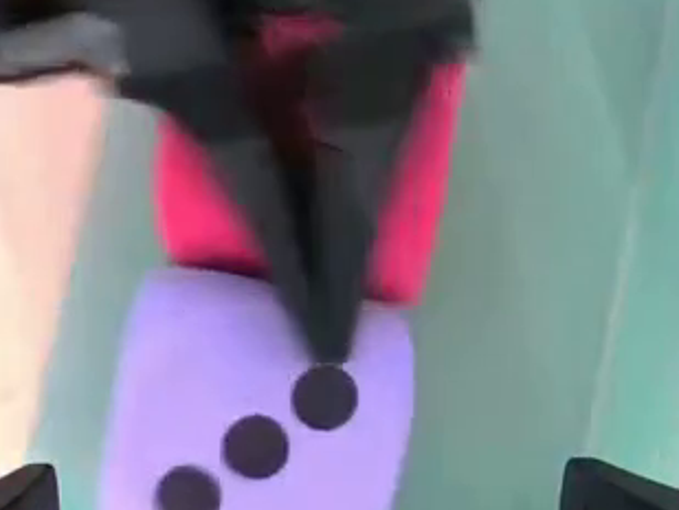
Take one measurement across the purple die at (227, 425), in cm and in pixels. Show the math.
Real size ≈ 7.6 cm
Endpoints: (113, 403), (400, 459)
Apparent size = √((400 − 113)² + (459 − 403)²) = 292 px
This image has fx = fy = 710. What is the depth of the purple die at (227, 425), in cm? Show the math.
Distance from the camera = focal length × real size / apparent size = 710 × 7.6 / 292 = 18.5 cm
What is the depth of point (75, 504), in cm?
27.7
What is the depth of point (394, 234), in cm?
17.7
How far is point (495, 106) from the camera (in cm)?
26.0
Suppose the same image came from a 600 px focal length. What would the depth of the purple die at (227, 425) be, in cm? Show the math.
Distance from the camera = focal length × real size / apparent size = 600 × 7.6 / 292 = 15.6 cm
